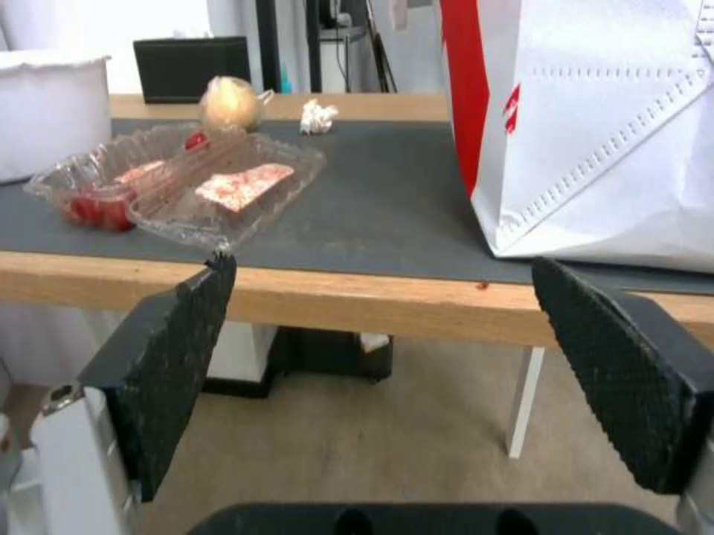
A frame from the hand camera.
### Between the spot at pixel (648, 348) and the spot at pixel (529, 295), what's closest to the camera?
spot at pixel (648, 348)

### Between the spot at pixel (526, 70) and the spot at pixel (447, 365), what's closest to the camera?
spot at pixel (526, 70)

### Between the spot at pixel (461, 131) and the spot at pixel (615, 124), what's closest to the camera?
spot at pixel (615, 124)

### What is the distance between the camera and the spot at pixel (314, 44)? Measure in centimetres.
153.6

